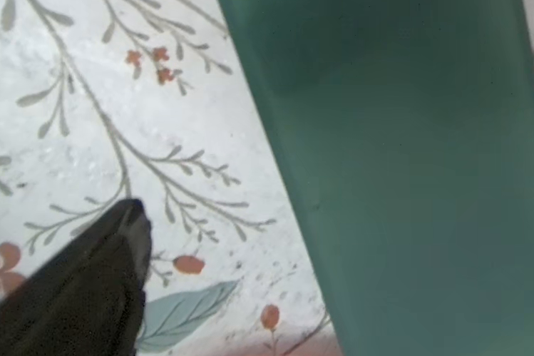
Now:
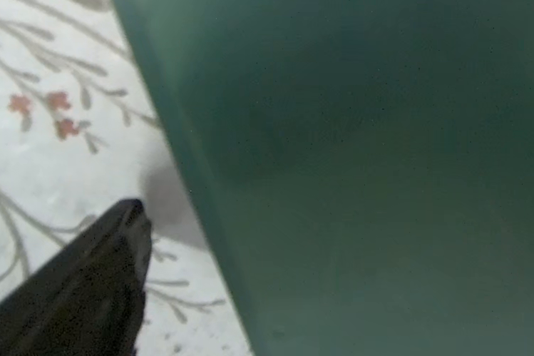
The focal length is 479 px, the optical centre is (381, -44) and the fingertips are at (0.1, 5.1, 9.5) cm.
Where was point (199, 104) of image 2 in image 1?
[258, 35]
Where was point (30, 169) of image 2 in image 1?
[137, 109]
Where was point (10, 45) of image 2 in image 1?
[130, 13]
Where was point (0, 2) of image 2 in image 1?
out of view
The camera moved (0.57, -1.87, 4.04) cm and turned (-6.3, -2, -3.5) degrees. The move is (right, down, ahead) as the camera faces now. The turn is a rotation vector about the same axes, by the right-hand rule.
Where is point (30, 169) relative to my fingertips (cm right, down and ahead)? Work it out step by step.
In image 1: (137, 109)
Lens distortion: small
Without the rotation = (137, 109) rotated by (6.3, 2, 3.5) degrees = (157, 37)
Shift in y = 37 - 169 = -132 px
Pixels from centre = 37 - (-44) = 81 px
Depth = (focal length · move down - pixels from centre · move ahead) / shift = (479 · (-1.87) - 81 · 4.04) / (-132) = (-895.73 - 327.24) / (-132) = -1222.97 / (-132) = 9.3 cm
Right of the camera ≈ -6.8 cm
Down from the camera ≈ 3.8 cm
Offset = (right, down, depth) - fingertips = (-6.8, 3.8, 9.3) - (0.1, 5.1, 9.5) = (-6.9, -1.3, -0.2) cm
Between the fingers? no
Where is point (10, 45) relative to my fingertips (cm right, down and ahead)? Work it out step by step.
In image 1: (130, 13)
Lens distortion: small
Without the rotation = (130, 13) rotated by (6.3, 2, 3.5) degrees = (151, -55)
Shift in x = 151 - 10 = 141 px
Pixels from centre = 151 - 381 = -230 px
Depth = (focal length · move right - pixels from centre · move ahead) / shift = (479 · 0.57 - (-230) · 4.04) / 141 = (273.03 - (-929.2)) / 141 = 1202.23 / 141 = 8.5 cm
Right of the camera = (x - centre x) · depth / focal length = (10 - 381) · 8.5 / 479 = -6.6 cm
Down from the camera = (y - centre y) · depth / focal length = (45 - (-44)) · 8.5 / 479 = 1.6 cm
Offset = (right, down, depth) - fingertips = (-6.6, 1.6, 8.5) - (0.1, 5.1, 9.5) = (-6.7, -3.5, -1.0) cm
Between the fingers? no
